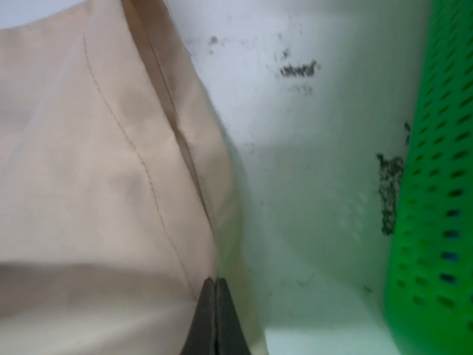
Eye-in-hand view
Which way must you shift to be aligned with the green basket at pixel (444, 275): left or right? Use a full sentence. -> To line up with the green basket at pixel (444, 275), the gripper must shift right.
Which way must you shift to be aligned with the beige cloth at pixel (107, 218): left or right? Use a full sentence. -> To line up with the beige cloth at pixel (107, 218), the gripper must shift left.
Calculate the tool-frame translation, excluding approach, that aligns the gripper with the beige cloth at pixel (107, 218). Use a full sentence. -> Aligning the claw with the beige cloth at pixel (107, 218) in the gripper frame takes 54 millimeters to the left and 22 millimeters up.
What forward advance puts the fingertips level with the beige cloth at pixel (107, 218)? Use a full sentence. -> In the pointing direction, the distance still to close between the jaws and the beige cloth at pixel (107, 218) is 21 millimeters.
